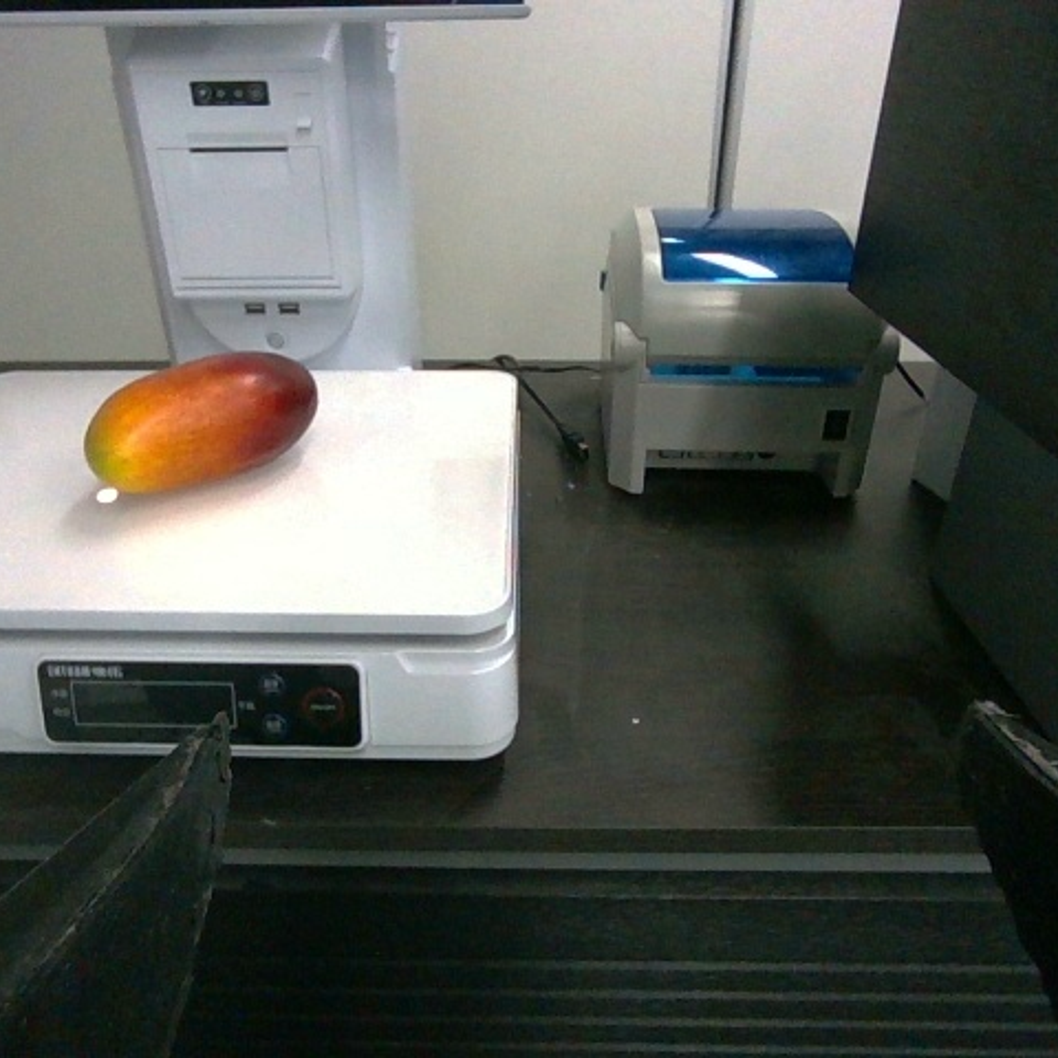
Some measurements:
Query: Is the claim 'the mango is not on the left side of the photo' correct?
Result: no
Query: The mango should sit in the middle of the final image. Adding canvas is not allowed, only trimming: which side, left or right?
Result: right
